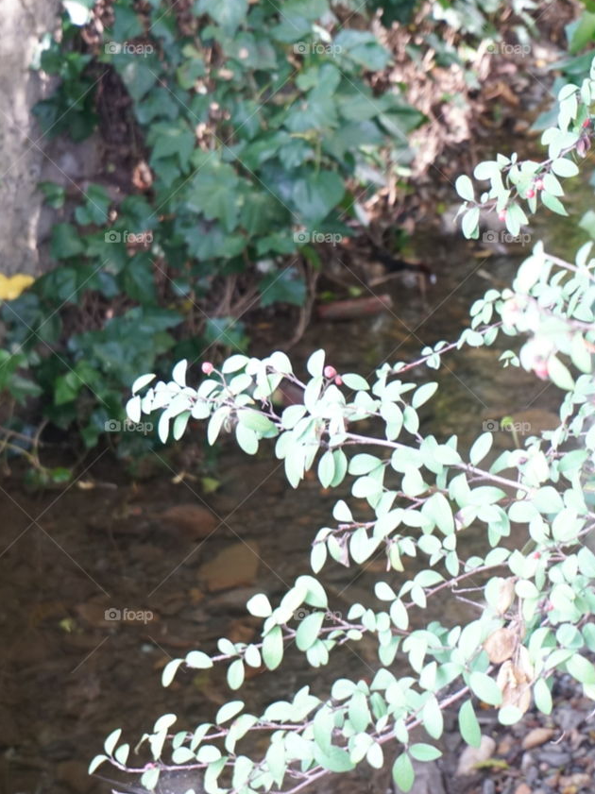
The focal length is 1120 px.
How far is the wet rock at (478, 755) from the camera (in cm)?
228.9
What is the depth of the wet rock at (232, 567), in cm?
298.6
